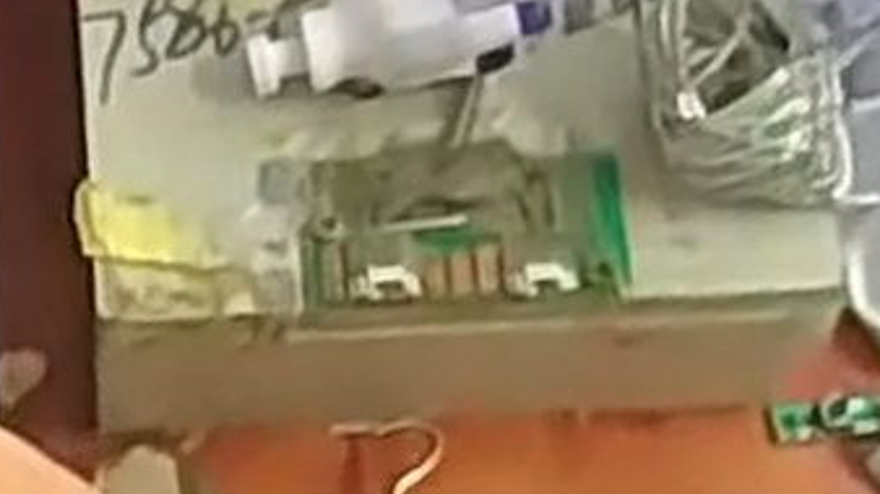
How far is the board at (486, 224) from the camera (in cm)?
33.5
